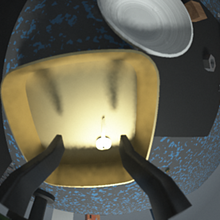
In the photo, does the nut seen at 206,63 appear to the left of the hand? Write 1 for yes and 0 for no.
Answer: 0
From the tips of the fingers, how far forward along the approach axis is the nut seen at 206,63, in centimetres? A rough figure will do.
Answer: Estimated 4 centimetres.
